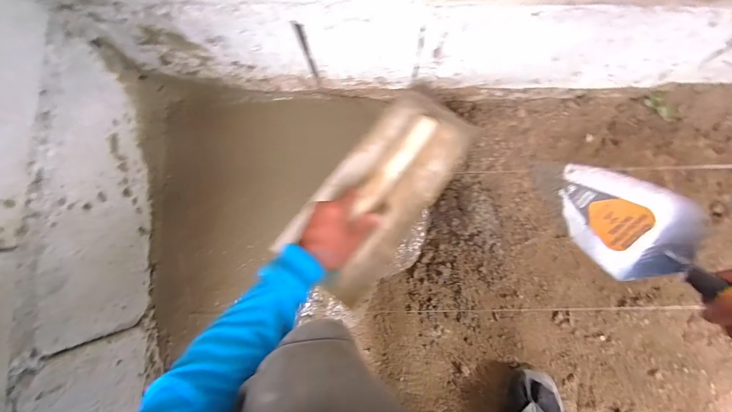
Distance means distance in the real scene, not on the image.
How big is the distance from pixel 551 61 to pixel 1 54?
2.250 feet

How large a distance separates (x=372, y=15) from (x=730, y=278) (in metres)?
0.472

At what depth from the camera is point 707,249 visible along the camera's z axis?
593 millimetres

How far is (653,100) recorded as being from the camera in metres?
0.613

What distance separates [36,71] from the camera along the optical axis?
38.4 cm

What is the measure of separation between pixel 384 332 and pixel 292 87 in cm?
46.9

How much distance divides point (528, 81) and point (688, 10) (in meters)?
0.207

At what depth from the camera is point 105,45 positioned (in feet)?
1.571

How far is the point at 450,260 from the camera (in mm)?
606

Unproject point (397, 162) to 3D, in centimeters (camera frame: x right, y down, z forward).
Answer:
(4.5, -6.3, 48.5)

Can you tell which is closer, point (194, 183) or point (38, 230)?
point (38, 230)

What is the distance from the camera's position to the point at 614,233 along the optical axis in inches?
16.96

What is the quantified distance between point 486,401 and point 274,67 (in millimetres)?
669

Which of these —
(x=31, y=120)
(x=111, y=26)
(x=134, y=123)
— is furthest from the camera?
(x=134, y=123)

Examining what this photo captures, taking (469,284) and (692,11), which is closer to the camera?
(692,11)

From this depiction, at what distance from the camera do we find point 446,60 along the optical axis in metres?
0.507

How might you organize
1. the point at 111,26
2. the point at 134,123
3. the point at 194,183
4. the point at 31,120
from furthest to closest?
the point at 194,183 → the point at 134,123 → the point at 111,26 → the point at 31,120

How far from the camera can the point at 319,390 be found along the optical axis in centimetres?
26.4

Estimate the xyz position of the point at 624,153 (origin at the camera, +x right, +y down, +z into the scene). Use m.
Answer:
(0.489, -0.099, 0.630)

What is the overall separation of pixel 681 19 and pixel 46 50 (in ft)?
2.546

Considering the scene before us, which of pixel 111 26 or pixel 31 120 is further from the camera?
pixel 111 26

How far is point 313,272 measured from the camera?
1.265 ft

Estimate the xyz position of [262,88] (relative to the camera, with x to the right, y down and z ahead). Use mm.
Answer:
(-185, -210, 597)
